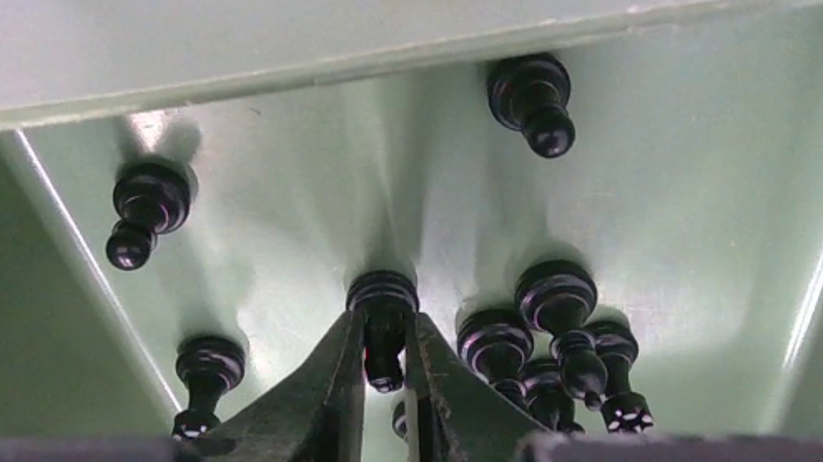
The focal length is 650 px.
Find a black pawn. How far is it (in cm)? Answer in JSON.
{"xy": [152, 191], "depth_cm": 13.2}
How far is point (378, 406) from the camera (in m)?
0.187
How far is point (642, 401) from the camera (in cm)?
15.3
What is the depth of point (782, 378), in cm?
18.4
